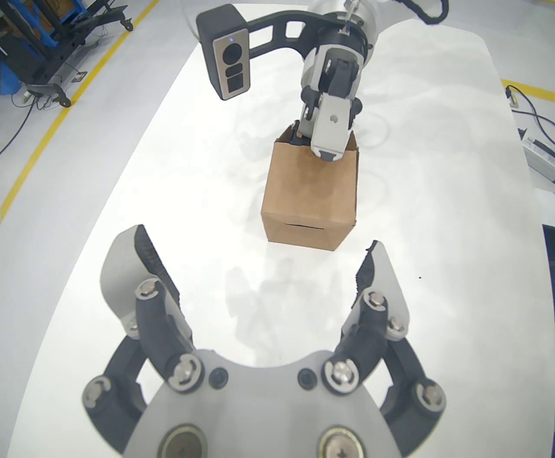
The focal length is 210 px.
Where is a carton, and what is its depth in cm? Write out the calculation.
Location: (310, 195)
Opposite edges: (266, 183), (356, 193)
Apparent size = sqrt((356 - 266)**2 + (193 - 183)**2) = 91 px
Physical size ~ 8.0 cm
Depth = focal length * physical size / apparent size = 210 * 8.0 / 91 = 18.5 cm
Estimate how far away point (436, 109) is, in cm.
31.4
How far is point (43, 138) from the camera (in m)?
1.332
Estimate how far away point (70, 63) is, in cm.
165.8
